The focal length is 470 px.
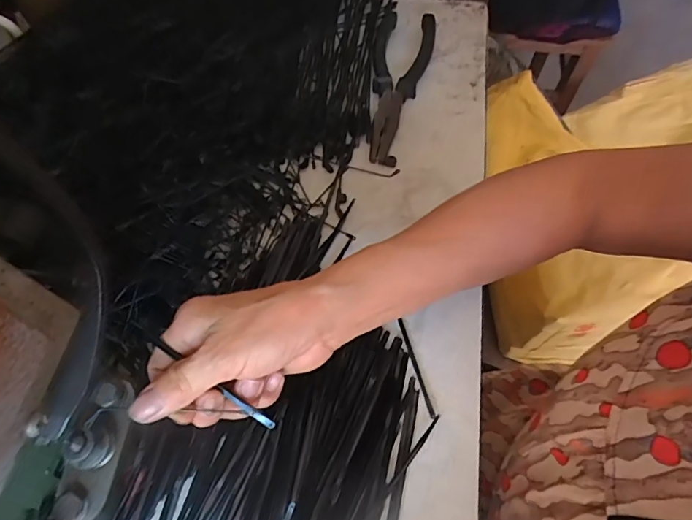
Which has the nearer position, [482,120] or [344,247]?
[344,247]

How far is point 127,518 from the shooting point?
28.3 cm

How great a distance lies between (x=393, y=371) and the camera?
1.064 feet

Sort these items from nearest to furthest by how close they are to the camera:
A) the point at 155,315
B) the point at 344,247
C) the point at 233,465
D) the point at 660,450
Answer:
the point at 660,450 → the point at 233,465 → the point at 155,315 → the point at 344,247

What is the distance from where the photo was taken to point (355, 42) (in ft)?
1.549

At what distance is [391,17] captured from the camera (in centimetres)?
48.1

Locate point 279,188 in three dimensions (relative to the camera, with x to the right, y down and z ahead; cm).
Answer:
(-5.6, -6.1, 39.9)

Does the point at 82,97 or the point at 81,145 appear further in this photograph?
the point at 82,97

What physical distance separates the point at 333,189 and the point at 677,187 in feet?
0.786

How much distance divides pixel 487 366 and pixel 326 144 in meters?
0.312

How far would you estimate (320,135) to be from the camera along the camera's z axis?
41.9 cm

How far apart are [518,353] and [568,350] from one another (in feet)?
0.325

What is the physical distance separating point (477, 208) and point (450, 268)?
0.043 metres

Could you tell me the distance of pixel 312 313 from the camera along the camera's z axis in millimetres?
244

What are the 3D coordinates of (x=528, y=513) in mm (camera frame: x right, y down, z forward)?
(105, 146, 269)

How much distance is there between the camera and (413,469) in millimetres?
297

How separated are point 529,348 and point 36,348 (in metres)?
0.955

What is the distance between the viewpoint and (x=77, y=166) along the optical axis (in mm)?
343

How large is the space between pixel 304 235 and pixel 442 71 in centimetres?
22.4

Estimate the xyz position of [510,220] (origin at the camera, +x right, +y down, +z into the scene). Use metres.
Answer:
(0.102, -0.025, 0.287)

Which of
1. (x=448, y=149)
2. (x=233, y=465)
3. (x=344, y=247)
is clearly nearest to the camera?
(x=233, y=465)

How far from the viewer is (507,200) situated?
0.296 meters

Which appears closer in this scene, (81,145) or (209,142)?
(81,145)
